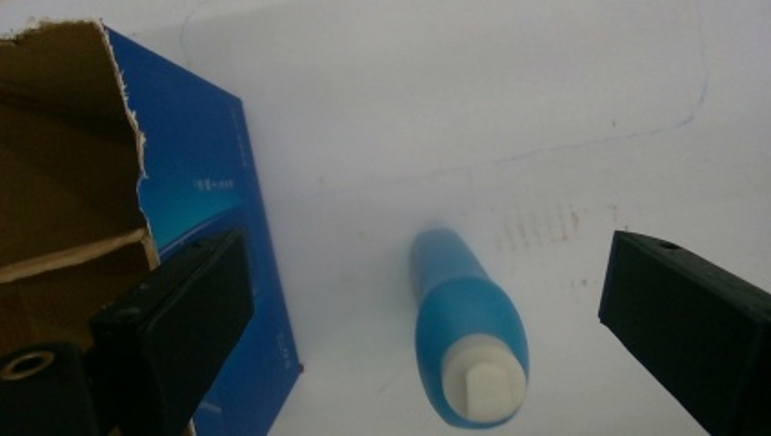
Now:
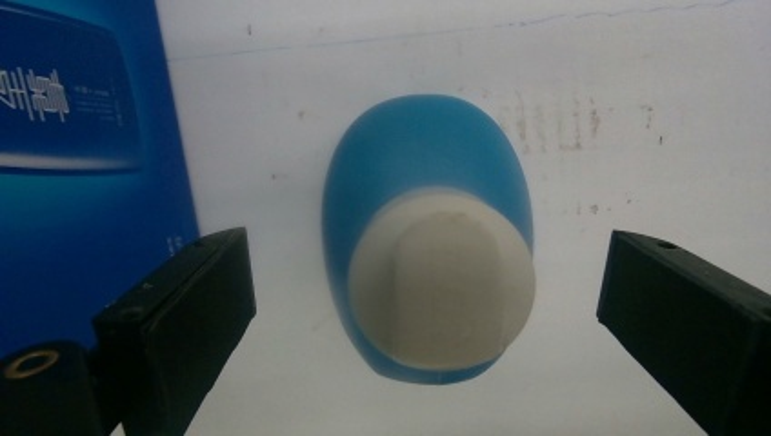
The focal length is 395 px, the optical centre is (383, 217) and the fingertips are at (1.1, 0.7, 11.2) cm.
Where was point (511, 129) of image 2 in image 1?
[514, 231]
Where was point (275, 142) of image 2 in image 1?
[345, 255]
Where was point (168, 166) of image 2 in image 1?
[271, 280]
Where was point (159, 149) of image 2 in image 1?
[265, 270]
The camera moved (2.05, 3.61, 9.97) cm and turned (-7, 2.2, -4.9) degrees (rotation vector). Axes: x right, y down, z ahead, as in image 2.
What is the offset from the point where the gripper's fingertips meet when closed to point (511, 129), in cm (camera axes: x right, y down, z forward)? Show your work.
Match in image 1: (514, 231)
Lens distortion: small
With the camera's turn undone = (514, 231) rotated by (7, -2.2, 4.9) degrees = (498, 193)
Disparity in y = 193 - 129 = 64 px
Pixels from centre = 193 - 217 = -24 px
Depth = (focal length × move down - pixels from centre × move ahead) / disparity = (395 × 3.61 - (-24) × 9.97) / 64 = (1425.95 - (-239.28)) / 64 = 1665.23 / 64 = 26.0 cm
Right of the camera = (x - centre x) × depth / focal length = (511 - 383) × 26.0 / 395 = 8.4 cm
Down from the camera = (y - centre y) × depth / focal length = (129 - 217) × 26.0 / 395 = -5.8 cm
From the fingertips = (right, down, depth) - fingertips = (8.4, -5.8, 26.0) - (1.1, 0.7, 11.2) = (7.3, -6.5, 14.8) cm
If I closed now, would that point be between the fingertips? no
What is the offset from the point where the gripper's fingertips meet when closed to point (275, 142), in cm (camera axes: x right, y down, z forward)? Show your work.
Match in image 1: (345, 255)
Lens distortion: small
With the camera's turn undone = (345, 255) rotated by (7, -2.2, 4.9) degrees = (329, 203)
Disparity in y = 203 - 142 = 61 px
Pixels from centre = 203 - 217 = -14 px
Depth = (focal length × move down - pixels from centre × move ahead) / disparity = (395 × 3.61 - (-14) × 9.97) / 61 = (1425.95 - (-139.58)) / 61 = 1565.53 / 61 = 25.7 cm
Right of the camera = (x - centre x) × depth / focal length = (275 - 383) × 25.7 / 395 = -7.0 cm
Down from the camera = (y - centre y) × depth / focal length = (142 - 217) × 25.7 / 395 = -4.9 cm
From the fingertips = (right, down, depth) - fingertips = (-7.0, -4.9, 25.7) - (1.1, 0.7, 11.2) = (-8.1, -5.6, 14.5) cm
If I closed now, would that point be between the fingertips? no
